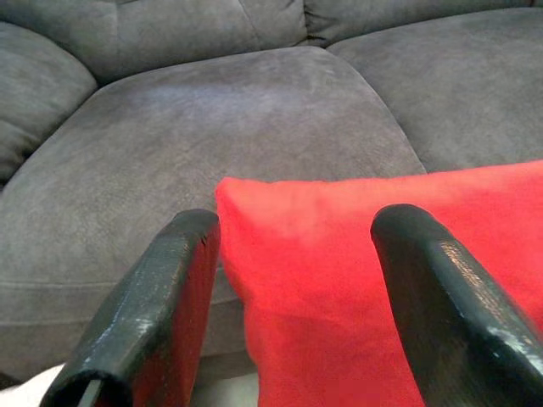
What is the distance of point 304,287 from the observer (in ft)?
0.859

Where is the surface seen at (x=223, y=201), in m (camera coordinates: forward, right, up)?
(0.335, -0.048, -0.001)

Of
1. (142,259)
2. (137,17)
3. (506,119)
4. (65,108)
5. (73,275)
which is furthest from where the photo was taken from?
(137,17)

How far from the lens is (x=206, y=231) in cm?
8.7

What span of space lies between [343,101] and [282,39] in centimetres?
35.5

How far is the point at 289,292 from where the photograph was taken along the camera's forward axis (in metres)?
0.267

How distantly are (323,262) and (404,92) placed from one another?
12.72 inches

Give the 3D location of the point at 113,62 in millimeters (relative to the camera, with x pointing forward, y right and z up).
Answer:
(698, -325, 281)

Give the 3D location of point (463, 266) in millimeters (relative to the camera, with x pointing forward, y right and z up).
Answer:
(66, 37, -13)

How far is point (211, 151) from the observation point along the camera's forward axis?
15.49 inches

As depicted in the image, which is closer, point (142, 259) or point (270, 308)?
point (142, 259)

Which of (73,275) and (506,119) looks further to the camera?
(506,119)

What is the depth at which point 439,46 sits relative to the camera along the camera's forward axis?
21.88 inches

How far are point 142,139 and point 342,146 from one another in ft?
0.790

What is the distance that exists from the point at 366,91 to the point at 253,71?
0.192m

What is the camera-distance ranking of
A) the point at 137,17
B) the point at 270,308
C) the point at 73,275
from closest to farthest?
the point at 270,308 < the point at 73,275 < the point at 137,17

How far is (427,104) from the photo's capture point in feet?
1.456

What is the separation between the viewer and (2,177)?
414 mm

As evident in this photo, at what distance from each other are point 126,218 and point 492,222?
1.063 feet

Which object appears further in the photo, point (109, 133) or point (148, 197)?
point (109, 133)

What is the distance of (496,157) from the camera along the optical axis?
37.8cm

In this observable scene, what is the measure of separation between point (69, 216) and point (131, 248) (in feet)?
0.256

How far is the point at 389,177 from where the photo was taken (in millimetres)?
374
